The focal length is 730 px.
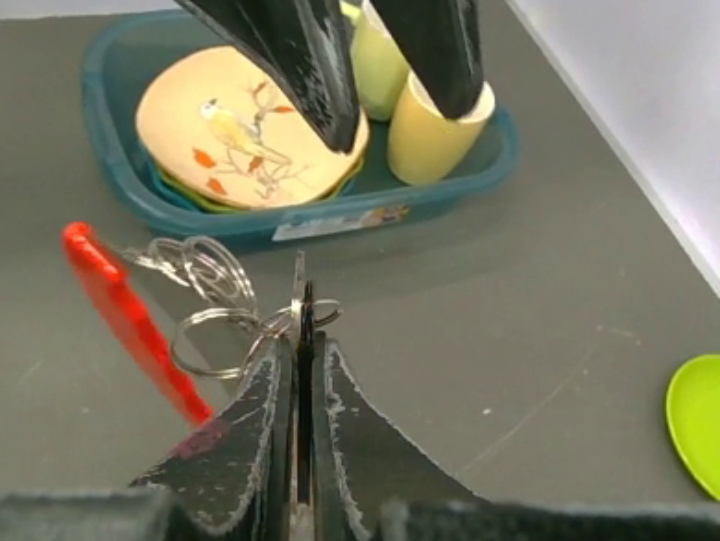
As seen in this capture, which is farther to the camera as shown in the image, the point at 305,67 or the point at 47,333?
the point at 47,333

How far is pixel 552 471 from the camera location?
57.8 cm

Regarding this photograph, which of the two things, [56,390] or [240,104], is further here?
[240,104]

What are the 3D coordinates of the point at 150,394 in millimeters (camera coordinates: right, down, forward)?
(-154, 91, 526)

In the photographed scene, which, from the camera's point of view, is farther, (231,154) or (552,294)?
(552,294)

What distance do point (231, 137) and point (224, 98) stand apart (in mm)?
49

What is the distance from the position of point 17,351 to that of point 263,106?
307mm

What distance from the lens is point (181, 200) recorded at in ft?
1.961

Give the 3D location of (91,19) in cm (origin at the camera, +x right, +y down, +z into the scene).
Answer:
(-28.1, -26.3, 73.6)

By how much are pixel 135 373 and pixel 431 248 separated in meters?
0.290

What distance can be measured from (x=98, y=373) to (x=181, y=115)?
0.796 ft

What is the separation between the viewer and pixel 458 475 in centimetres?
55.4

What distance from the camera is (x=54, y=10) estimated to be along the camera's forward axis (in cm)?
77.4

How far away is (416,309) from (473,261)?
3.40 inches

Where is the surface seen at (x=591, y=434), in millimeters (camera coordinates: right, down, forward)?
(190, 135, 606)

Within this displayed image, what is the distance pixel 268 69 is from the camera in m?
0.177

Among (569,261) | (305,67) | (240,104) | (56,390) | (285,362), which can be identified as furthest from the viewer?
(569,261)

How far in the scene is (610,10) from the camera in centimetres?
83.8

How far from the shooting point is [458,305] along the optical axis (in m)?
0.646

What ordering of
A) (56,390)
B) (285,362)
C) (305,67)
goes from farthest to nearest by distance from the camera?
1. (56,390)
2. (305,67)
3. (285,362)

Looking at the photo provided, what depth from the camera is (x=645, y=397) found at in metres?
0.642

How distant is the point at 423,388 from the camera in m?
0.589

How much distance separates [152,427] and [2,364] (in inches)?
4.64
